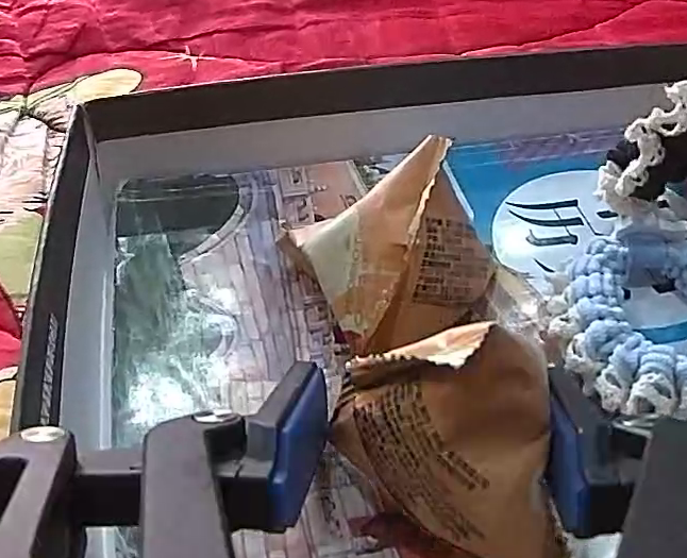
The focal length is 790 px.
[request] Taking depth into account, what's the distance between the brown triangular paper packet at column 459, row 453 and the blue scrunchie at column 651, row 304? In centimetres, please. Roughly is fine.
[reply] around 10 cm
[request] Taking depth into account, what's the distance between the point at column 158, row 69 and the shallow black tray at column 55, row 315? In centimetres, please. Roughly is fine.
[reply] around 19 cm
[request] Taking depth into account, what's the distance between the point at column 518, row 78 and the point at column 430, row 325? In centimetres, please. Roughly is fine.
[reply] around 11 cm
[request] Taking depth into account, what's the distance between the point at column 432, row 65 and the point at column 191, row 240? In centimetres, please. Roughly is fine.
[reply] around 9 cm
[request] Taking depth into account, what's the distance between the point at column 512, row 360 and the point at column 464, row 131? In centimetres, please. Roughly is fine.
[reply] around 15 cm
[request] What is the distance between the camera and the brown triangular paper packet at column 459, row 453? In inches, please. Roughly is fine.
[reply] around 5 in
